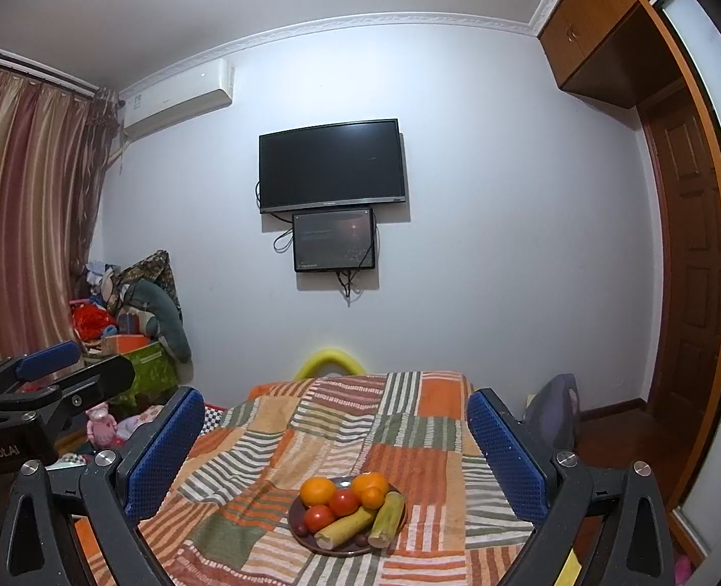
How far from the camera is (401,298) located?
154.0 cm

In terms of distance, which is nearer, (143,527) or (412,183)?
(143,527)

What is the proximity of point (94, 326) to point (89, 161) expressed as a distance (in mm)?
1159

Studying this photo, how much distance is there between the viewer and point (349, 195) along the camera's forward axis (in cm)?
144.4

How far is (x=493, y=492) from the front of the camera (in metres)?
0.44

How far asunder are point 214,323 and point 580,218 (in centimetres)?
216.0

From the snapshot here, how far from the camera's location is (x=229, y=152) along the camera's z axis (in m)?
1.55

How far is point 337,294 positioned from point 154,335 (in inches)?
42.56

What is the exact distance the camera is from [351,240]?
1459 mm

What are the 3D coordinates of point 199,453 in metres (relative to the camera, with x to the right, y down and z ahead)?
(-0.352, 0.358, 0.565)

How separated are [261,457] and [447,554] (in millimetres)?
454

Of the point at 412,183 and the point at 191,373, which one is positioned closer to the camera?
the point at 412,183

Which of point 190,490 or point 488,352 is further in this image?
point 488,352

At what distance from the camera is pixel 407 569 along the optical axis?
0.30 m

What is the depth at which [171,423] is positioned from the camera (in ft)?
0.29

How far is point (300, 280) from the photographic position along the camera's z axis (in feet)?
5.19

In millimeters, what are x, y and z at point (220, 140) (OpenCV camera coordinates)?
(-793, -901, 1552)

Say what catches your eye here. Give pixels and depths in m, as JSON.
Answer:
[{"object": "striped patchwork cloth", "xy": [343, 425], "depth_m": 0.719}, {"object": "dark round plate", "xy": [295, 519], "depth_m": 0.406}, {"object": "dark bag", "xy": [553, 410], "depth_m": 1.254}]
